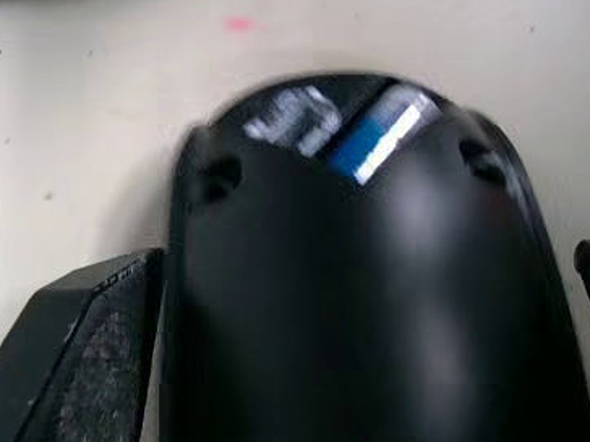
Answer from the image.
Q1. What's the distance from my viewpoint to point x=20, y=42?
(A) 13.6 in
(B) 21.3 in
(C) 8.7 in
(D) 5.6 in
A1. (D)

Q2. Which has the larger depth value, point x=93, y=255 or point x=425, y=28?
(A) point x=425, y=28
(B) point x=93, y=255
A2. (A)

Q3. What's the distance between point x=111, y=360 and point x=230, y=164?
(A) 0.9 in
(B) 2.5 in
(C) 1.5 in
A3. (C)

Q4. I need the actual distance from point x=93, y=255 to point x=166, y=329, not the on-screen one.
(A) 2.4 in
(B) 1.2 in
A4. (B)

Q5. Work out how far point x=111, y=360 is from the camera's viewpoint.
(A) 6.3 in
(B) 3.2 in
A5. (B)

